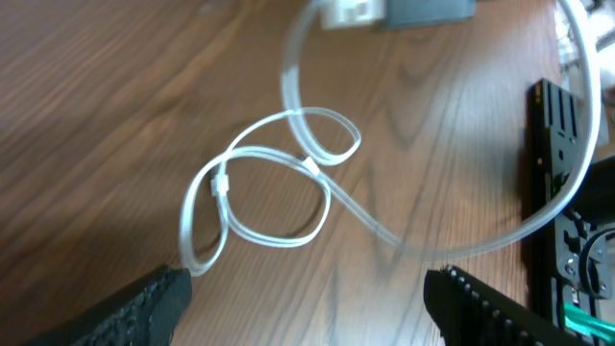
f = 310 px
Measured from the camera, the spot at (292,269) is 10 inches away.
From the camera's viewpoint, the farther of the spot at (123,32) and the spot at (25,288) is the spot at (123,32).
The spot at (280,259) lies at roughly 10 inches from the camera.
